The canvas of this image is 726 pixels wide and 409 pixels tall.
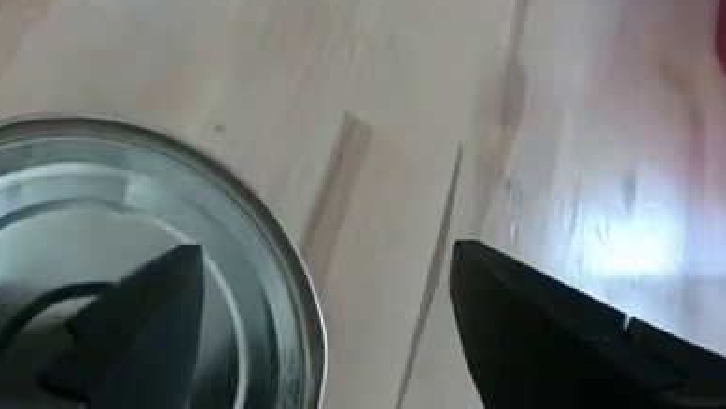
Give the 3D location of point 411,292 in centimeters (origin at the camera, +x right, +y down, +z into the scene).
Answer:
(1.4, 2.6, 18.7)

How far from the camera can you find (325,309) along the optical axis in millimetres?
169

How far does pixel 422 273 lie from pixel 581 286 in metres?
0.072

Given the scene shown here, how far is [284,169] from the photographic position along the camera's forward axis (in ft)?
0.562

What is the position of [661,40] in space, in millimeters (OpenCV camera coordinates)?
(141, -79, 306)

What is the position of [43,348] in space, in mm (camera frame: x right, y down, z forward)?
(-36, 16, 66)

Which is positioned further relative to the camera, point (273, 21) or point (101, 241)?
point (273, 21)

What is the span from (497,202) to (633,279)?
7.1cm

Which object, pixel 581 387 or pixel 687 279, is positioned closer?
pixel 581 387

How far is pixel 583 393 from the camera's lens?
0.074 metres

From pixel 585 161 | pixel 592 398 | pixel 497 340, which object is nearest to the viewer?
pixel 592 398

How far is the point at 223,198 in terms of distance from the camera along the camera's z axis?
0.464 feet

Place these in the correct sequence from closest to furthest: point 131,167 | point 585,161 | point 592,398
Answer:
1. point 592,398
2. point 131,167
3. point 585,161

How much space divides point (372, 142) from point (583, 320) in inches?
4.72

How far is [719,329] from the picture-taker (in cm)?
27.1

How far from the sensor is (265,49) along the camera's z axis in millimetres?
177

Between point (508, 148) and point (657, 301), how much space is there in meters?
0.088

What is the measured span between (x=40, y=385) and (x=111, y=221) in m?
0.083

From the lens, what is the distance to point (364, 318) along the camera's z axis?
0.574 feet

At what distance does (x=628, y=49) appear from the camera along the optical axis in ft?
0.942

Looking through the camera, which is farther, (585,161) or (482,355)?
(585,161)

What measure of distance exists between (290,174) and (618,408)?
11.8 centimetres

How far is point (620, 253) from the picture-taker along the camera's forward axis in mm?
247
